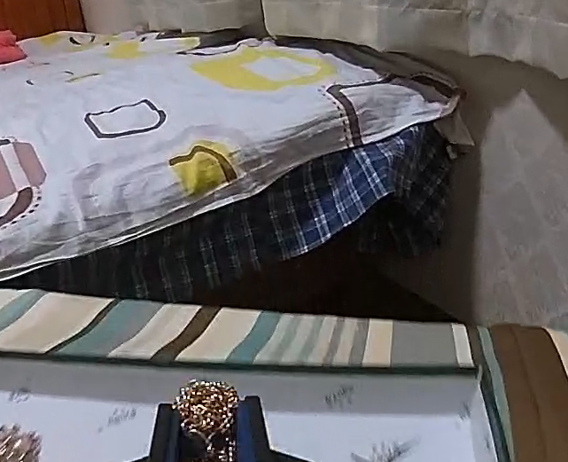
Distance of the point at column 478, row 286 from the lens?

It's roughly 968 millimetres from the lens.

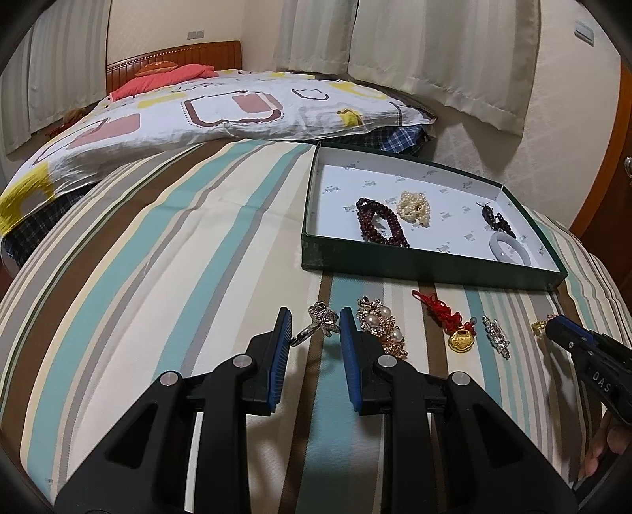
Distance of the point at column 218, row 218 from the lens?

It's roughly 224 millimetres from the lens.

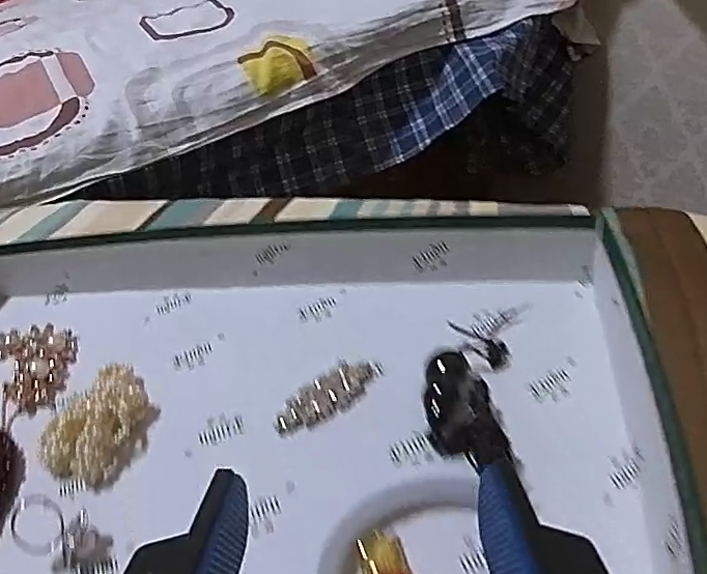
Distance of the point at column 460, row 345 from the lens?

It's roughly 253 millimetres from the lens.

